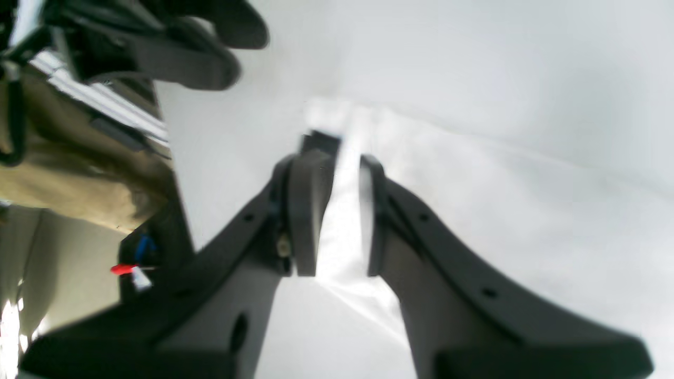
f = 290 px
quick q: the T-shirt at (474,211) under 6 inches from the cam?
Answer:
Nope.
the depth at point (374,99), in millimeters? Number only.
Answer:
297
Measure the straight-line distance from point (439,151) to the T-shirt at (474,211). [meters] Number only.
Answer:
0.061
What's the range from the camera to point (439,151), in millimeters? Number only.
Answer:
250
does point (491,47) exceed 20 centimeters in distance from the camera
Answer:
Yep.
